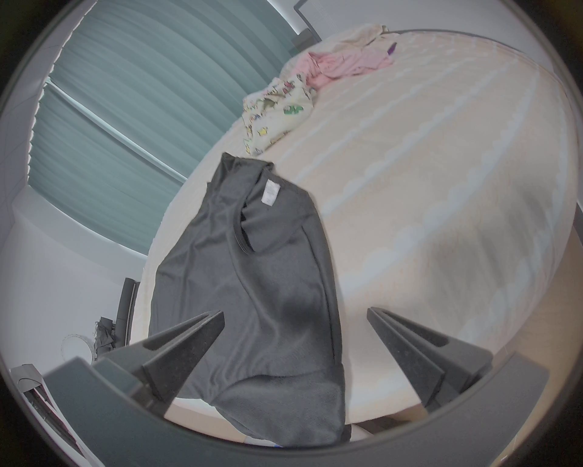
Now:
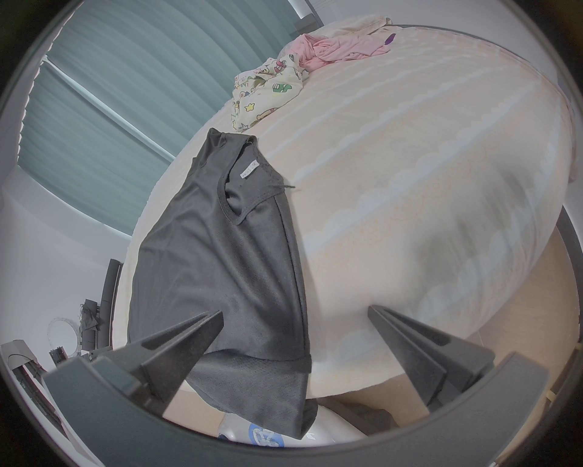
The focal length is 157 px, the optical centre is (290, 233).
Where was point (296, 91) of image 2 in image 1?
[308, 112]
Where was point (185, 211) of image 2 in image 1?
[203, 238]
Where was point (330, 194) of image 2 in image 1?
[364, 230]
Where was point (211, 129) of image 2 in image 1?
[224, 154]
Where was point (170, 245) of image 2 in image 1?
[190, 273]
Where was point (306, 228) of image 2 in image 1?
[342, 268]
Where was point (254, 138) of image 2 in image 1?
[271, 164]
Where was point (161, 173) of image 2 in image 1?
[174, 193]
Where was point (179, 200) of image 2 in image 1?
[196, 226]
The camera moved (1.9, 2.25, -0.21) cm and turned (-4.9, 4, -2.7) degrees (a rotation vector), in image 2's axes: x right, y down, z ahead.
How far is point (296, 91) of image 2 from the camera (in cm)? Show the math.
Match in image 1: (308, 112)
Lens distortion: too large to triangulate
Estimated depth ≈ 26.6 cm
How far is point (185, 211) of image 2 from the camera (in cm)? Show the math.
Match in image 1: (203, 238)
Lens distortion: too large to triangulate
Estimated depth ≈ 27.2 cm
